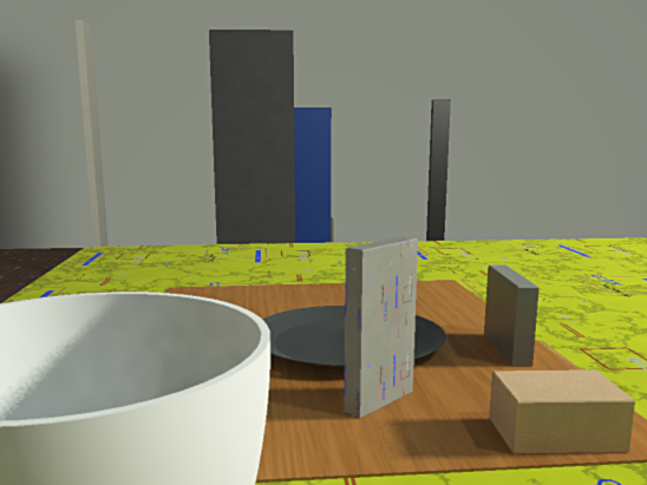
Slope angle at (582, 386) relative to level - 0 degrees
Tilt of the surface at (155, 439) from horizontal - 87 degrees
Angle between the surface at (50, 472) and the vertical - 4 degrees
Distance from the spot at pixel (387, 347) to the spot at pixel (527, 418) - 0.100 meters
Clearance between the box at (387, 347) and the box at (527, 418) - 0.060 meters
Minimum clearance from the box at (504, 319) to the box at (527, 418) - 0.091 meters
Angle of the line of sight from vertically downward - 80 degrees
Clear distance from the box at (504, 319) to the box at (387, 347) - 0.099 meters
